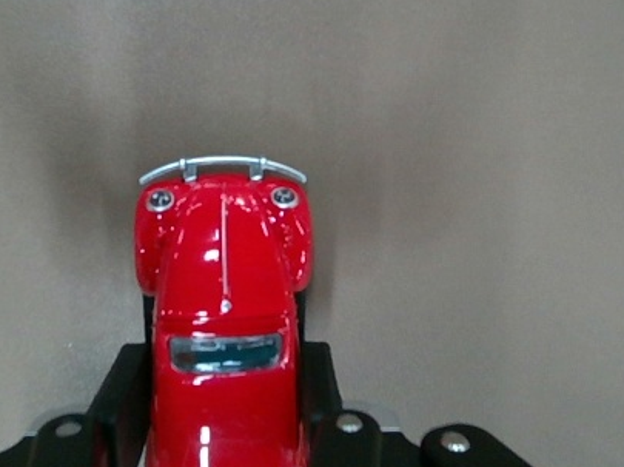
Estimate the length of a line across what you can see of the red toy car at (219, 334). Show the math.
Actual span ≈ 3.4 cm
Endpoints: (151, 334), (301, 334)
Span in pixels = 301 − 151 = 150 px
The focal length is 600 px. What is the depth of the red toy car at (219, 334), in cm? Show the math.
Depth = focal length × actual span ÷ span in pixels = 600 × 3.4 ÷ 150 = 13.6 cm
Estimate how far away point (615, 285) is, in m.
0.178
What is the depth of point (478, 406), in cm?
18.1
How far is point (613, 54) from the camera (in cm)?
16.7
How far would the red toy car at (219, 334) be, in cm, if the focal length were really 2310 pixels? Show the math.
Depth = focal length × actual span ÷ span in pixels = 2310 × 3.4 ÷ 150 = 52.4 cm
